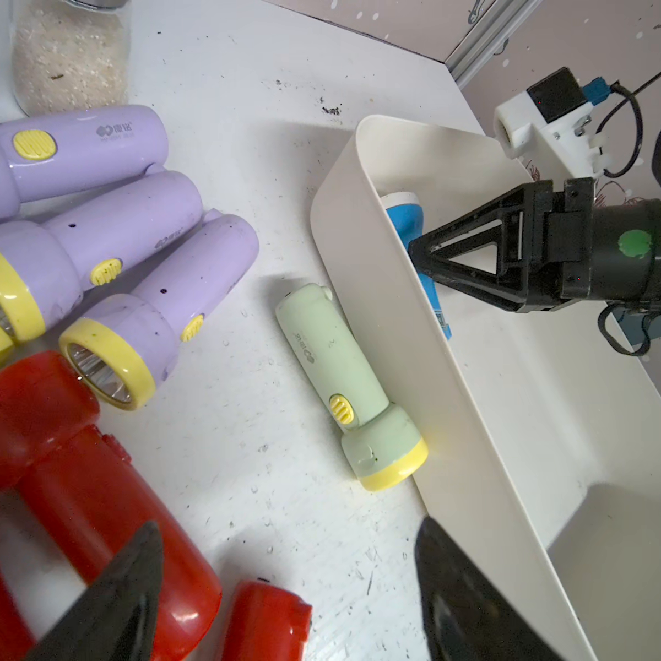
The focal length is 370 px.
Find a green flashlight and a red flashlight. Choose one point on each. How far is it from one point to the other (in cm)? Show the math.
Green flashlight: pixel (386, 450), depth: about 20.7 cm
Red flashlight: pixel (269, 625), depth: about 15.5 cm
Offset across the image: about 8.2 cm
Depth offset = 20.7 - 15.5 = 5.2 cm
Distance = sqrt(offset across the image^2 + depth offset^2) = sqrt(8.2^2 + 5.2^2) = 9.7 cm
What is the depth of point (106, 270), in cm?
18.0
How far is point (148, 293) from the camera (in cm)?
17.7
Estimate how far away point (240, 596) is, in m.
0.164
